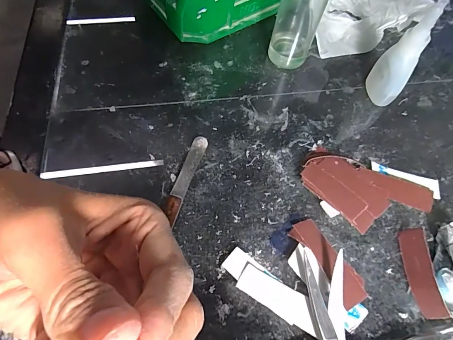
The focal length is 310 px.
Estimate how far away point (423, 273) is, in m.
0.183
